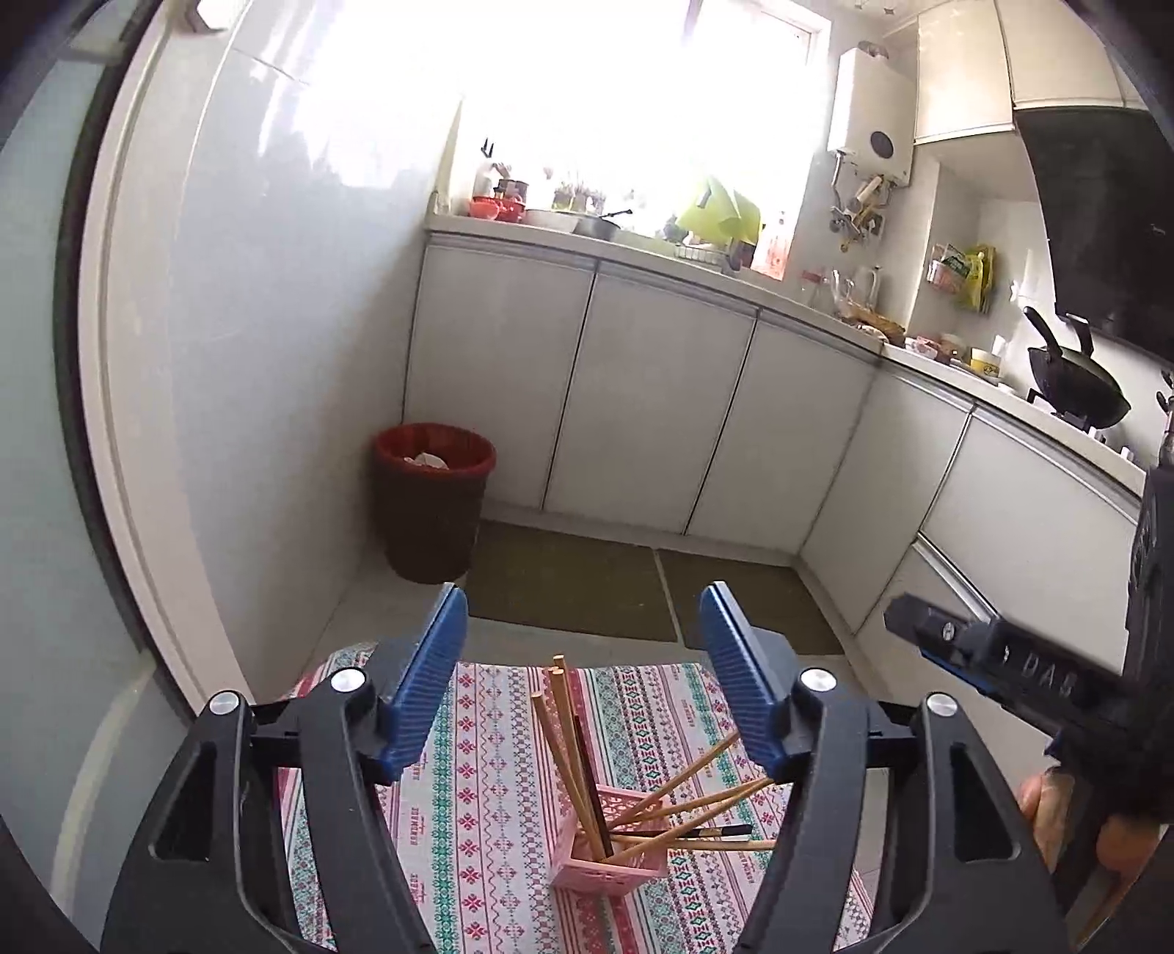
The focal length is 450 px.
Question: relative to the small pink perforated holder @ <572, 869>, is the red-rimmed dark bin @ <425, 508> down or up in the photo
Answer: up

Question: With the red-rimmed dark bin @ <425, 508> as the destination, does the small pink perforated holder @ <572, 869> travel closer to the camera or farther from the camera?
Answer: farther

Question: Please state how far the patterned cloth @ <475, 813> has to travel left/right, up/down and forward/back, in directions relative to the camera, to get to the red-rimmed dark bin @ <425, 508>. Report lengths in mm.
Answer: 220 to the left, 252 up, 544 forward

